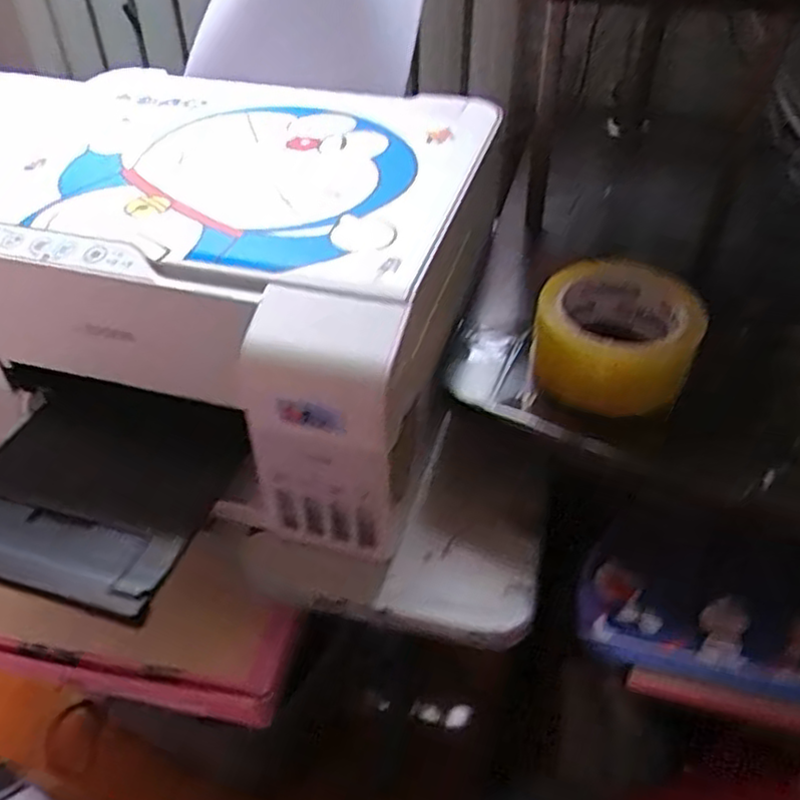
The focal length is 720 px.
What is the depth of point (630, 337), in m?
0.46
